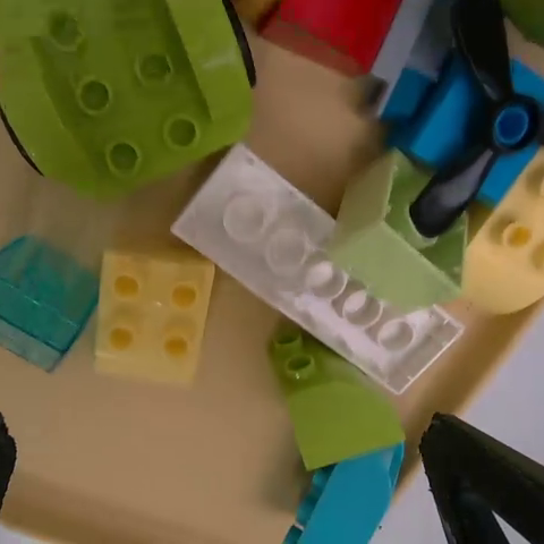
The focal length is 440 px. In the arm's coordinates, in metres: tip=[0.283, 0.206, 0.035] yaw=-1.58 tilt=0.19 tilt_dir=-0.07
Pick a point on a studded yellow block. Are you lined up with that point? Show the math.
Studded yellow block: pixel (154, 295)
Spot straight below the gripper: (213, 326)
Gap right in the image ≈ -0.017 m
Gap up in the image ≈ 0.018 m
Image right, in the arm's axes = (cos(yaw), sin(yaw)) = (cos(-1.58), sin(-1.58)) = (-0.009, -1.000)
Image up, in the arm's axes = (-sin(yaw), cos(yaw)) = (1.000, -0.009)
Move = gap right × image right + gap up × image up = -0.017 × (-0.009, -1.000) + 0.018 × (1.000, -0.009) = (0.018, 0.017) m
New position = tip + move = (0.283, 0.206) + (0.018, 0.017) = (0.301, 0.223) m
Length of the move = √(0.018² + 0.017²) = 0.025 m
Lined up (within 0.02 m)? 0.025 ≥ 0.02, so no
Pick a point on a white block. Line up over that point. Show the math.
White block: pixel (247, 220)
Spot straight below the gripper: (213, 326)
Gap right in the image ≈ 0.011 m
Gap up in the image ≈ 0.040 m
Image right, in the arm's axes = (cos(yaw), sin(yaw)) = (cos(-1.58), sin(-1.58)) = (-0.009, -1.000)
Image up, in the arm's axes = (-sin(yaw), cos(yaw)) = (1.000, -0.009)
Move = gap right × image right + gap up × image up = 0.011 × (-0.009, -1.000) + 0.040 × (1.000, -0.009) = (0.040, -0.011) m
New position = tip + move = (0.283, 0.206) + (0.040, -0.011) = (0.323, 0.195) m
Length of the move = √(0.040² + (-0.011)²) = 0.041 m
Lined up already (within 0.02 m)? 0.041 ≥ 0.02, so no
